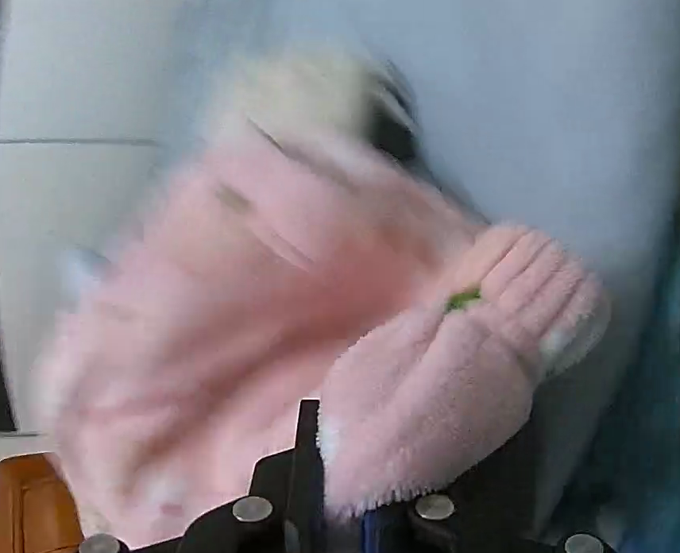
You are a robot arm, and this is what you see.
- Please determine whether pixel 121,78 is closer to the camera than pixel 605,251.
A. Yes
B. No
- B.
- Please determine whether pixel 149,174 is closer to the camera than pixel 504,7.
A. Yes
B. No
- B.
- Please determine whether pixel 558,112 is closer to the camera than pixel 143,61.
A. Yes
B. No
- A.
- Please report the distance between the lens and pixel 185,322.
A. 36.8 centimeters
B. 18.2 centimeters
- B.
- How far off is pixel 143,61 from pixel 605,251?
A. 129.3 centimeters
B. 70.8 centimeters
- A.
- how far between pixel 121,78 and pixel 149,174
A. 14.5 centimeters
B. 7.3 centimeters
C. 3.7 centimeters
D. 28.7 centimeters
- D.
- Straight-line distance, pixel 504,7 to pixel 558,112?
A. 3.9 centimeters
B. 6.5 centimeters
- B.
